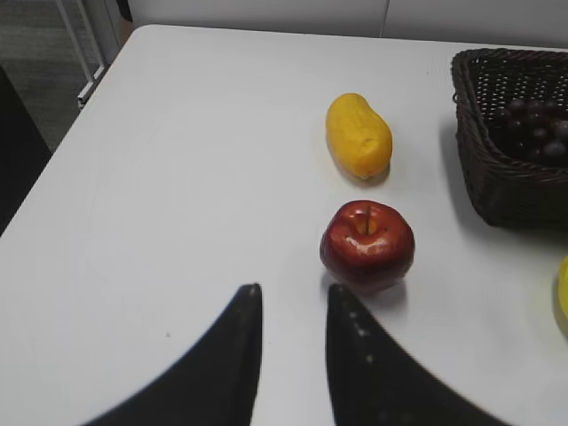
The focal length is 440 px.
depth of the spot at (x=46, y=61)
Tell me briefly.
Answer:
The spot at (x=46, y=61) sits about 73.6 inches away.
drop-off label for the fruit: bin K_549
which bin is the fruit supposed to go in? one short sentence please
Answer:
the fruit should go in bin K_549.
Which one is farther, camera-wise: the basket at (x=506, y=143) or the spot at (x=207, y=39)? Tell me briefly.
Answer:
the spot at (x=207, y=39)
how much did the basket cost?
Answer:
can't tell from the photo
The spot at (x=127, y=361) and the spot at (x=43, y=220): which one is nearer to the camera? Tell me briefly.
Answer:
It's the spot at (x=127, y=361).
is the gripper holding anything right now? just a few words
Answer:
no, nothing
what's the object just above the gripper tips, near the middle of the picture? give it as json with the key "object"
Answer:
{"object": "red apple"}
